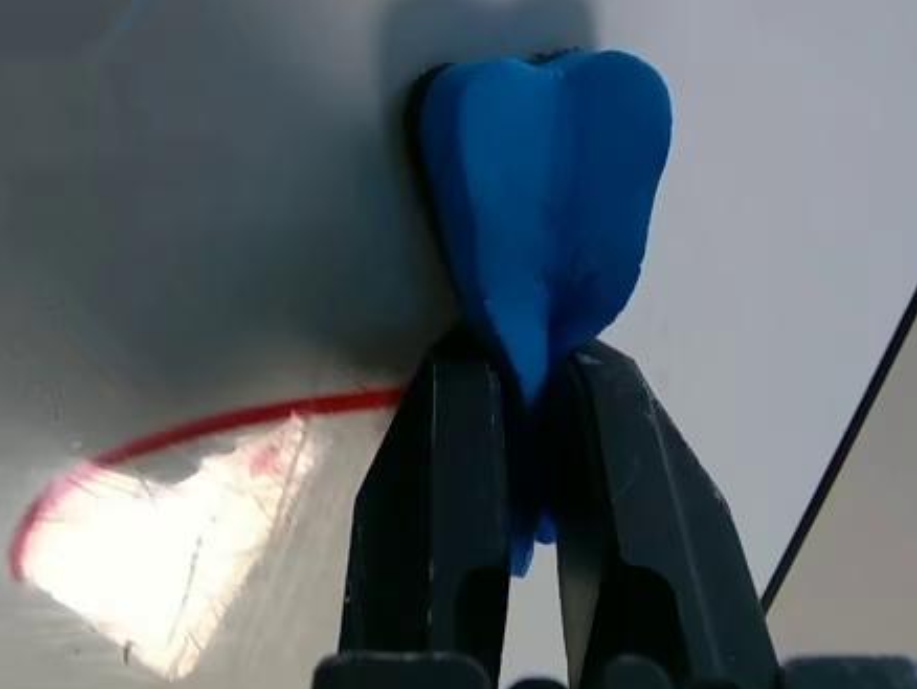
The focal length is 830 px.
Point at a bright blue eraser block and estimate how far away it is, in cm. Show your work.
Location: (543, 156)
Edges: (538, 65), (569, 353)
Apparent size = sqrt((569 - 538)**2 + (353 - 65)**2) = 290 px
Real size ~ 3.9 cm
Distance = focal length * real size / apparent size = 830 * 3.9 / 290 = 11.2 cm
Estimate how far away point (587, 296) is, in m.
0.117
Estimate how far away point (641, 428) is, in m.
0.098
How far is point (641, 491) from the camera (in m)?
0.089
